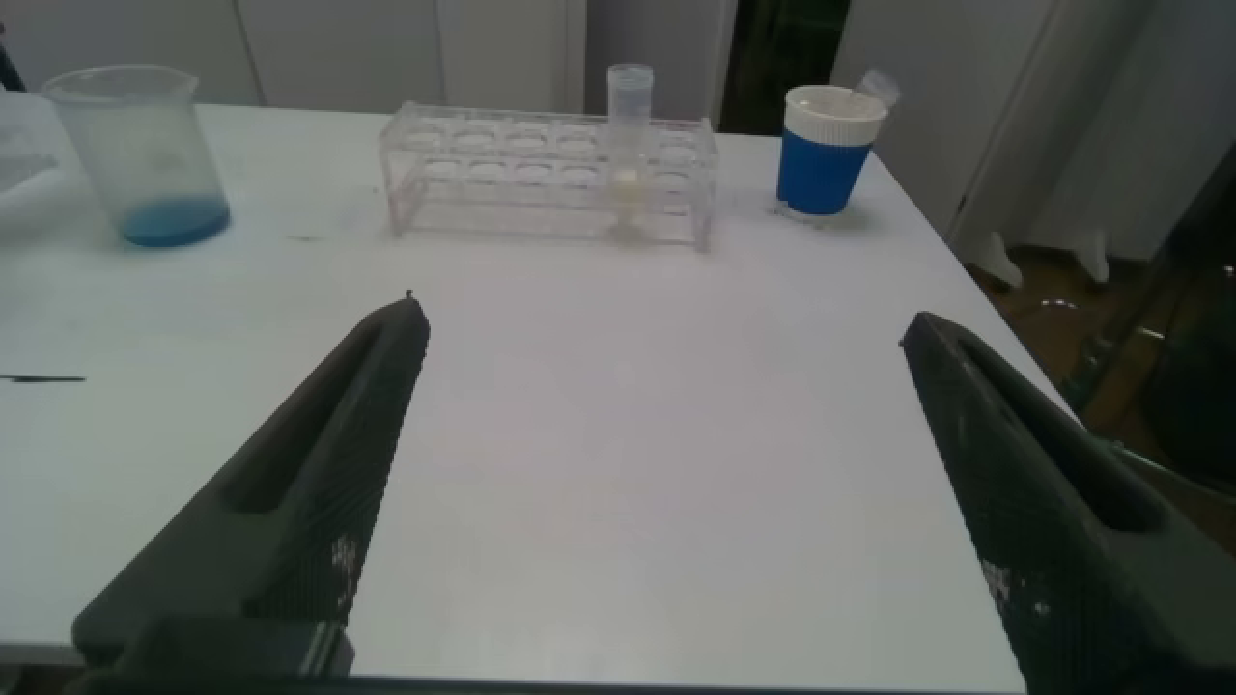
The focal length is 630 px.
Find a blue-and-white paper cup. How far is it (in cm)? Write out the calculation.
Position in the image: (835, 114)
Edges: (825, 215), (838, 88)
Span in the image = √((838 - 825)² + (215 - 88)²) = 128 px
Actual span ≈ 10.1 cm
Distance = focal length × actual span / span in the image = 630 × 10.1 / 128 = 49.7 cm
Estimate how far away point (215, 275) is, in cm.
42.2
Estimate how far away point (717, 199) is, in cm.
54.0
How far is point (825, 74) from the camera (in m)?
2.38
